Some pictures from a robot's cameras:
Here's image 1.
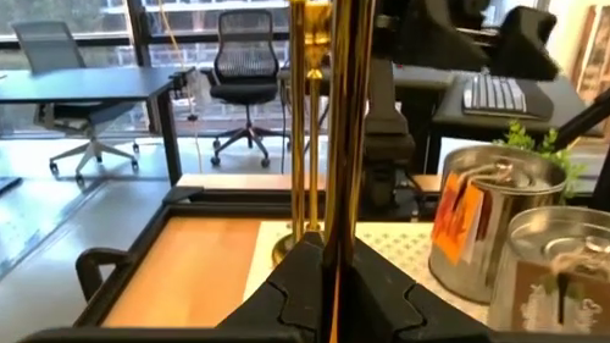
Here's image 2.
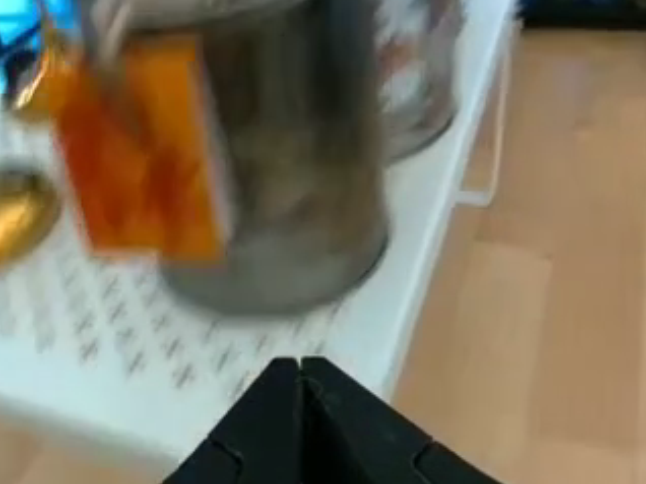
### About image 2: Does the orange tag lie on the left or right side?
Left.

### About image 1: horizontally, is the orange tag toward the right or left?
Right.

